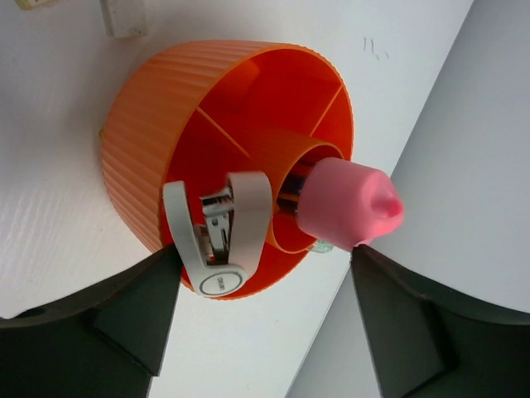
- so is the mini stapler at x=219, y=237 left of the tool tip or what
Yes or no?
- Yes.
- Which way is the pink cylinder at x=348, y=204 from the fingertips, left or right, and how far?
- Right: 1.5 inches.
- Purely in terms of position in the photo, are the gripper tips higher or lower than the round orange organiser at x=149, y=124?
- Lower.
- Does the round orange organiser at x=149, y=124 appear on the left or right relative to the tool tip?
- Left.
